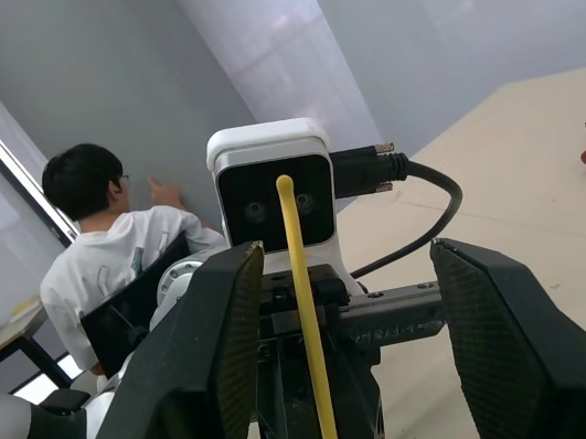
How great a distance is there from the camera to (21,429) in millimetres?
308

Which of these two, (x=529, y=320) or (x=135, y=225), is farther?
(x=135, y=225)

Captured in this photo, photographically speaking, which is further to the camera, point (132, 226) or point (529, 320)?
point (132, 226)

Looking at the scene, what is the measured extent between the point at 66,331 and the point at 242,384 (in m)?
1.302

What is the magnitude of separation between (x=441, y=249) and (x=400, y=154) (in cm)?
8.5

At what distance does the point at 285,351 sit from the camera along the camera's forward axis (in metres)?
0.147

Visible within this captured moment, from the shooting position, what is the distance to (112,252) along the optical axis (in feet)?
3.898

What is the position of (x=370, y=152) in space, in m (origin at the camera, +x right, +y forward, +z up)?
(0.030, 0.170, 0.026)

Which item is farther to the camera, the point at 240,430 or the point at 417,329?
the point at 417,329

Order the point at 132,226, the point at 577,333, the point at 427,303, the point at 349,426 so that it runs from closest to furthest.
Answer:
the point at 577,333, the point at 349,426, the point at 427,303, the point at 132,226

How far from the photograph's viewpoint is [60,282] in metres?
1.167

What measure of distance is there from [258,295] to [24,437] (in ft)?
1.016

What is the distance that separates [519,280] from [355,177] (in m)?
0.102

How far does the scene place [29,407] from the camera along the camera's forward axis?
33.0cm

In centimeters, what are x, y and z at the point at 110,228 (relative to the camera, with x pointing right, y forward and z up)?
(-51.6, 124.4, -2.6)

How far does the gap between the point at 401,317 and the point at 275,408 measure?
5.4 centimetres

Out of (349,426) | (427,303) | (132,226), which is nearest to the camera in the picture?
(349,426)

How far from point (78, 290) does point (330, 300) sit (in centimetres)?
117.2

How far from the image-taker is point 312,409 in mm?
124

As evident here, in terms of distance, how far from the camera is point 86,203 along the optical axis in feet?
4.006

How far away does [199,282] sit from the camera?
0.246 ft

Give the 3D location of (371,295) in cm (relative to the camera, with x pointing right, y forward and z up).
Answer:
(3.0, 16.8, -2.9)

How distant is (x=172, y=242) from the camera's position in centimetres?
123.3
